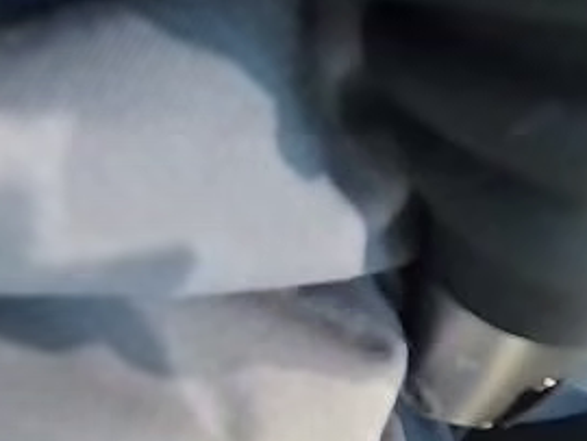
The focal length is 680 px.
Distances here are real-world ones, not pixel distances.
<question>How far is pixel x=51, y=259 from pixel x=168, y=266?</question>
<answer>12mm</answer>
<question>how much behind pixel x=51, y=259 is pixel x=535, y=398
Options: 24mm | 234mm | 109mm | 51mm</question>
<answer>24mm</answer>
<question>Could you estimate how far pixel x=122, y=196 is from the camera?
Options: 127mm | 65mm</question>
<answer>65mm</answer>
